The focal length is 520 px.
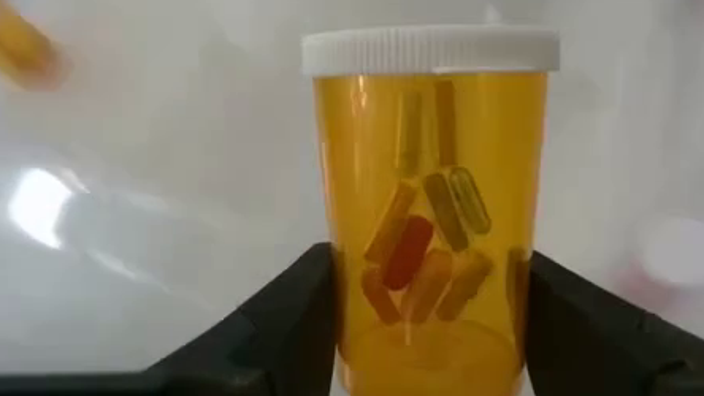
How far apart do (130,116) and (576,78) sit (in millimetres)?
276

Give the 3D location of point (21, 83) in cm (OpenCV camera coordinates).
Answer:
(-23.7, -8.3, 37.7)

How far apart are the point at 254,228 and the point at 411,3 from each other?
16.8 centimetres

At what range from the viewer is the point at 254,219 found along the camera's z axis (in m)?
0.296

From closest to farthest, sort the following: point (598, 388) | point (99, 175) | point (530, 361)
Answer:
1. point (598, 388)
2. point (530, 361)
3. point (99, 175)

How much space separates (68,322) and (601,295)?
0.310 meters

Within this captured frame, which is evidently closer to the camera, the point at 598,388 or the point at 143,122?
the point at 598,388

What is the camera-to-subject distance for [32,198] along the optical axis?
0.343 meters

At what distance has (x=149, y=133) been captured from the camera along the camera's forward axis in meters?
0.333

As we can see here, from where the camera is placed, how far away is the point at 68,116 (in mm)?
356

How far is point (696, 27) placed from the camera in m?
0.264

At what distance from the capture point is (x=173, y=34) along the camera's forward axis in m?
0.356

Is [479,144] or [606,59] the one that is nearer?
[479,144]

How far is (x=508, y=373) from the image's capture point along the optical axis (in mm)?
92

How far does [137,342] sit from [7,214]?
0.136 meters

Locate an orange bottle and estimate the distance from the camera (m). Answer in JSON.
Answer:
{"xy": [427, 213], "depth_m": 0.081}

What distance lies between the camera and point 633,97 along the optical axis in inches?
10.26

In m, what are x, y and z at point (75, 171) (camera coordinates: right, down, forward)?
(-0.179, -0.017, 0.341)
